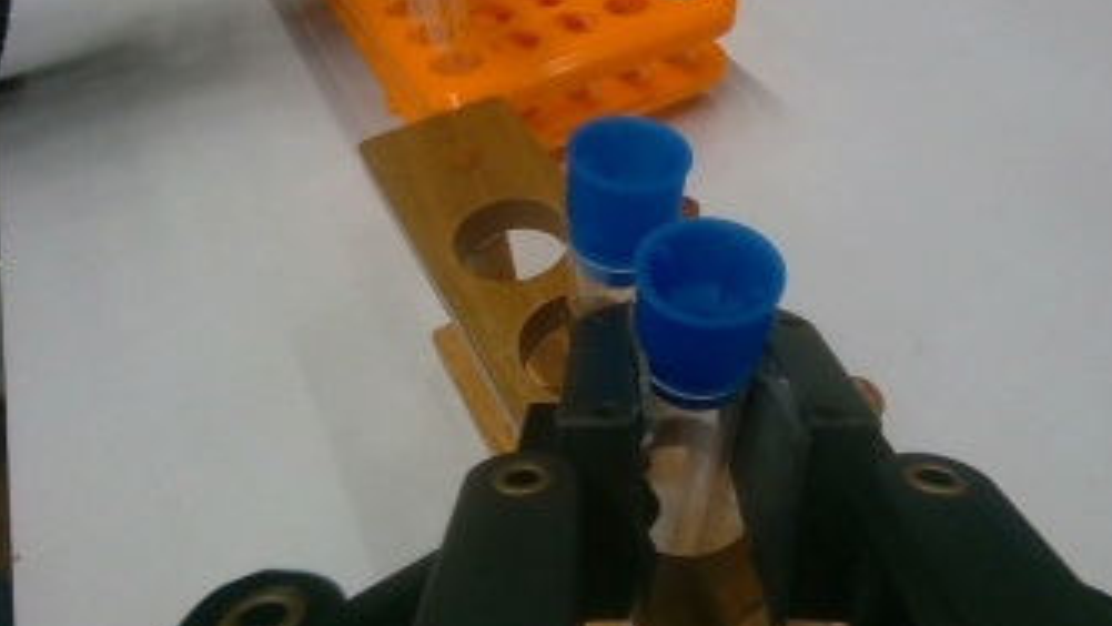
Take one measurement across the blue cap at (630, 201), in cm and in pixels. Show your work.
Actual span: about 1.2 cm
Edges: (567, 201), (680, 201)
Span in pixels = 680 - 567 = 113 px
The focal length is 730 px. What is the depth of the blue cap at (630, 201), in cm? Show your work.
Depth = focal length * actual span / span in pixels = 730 * 1.2 / 113 = 7.8 cm
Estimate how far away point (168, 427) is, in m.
0.215
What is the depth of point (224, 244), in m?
0.262
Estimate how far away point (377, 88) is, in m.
0.317
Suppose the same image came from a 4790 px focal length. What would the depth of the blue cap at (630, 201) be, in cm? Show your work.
Depth = focal length * actual span / span in pixels = 4790 * 1.2 / 113 = 50.9 cm
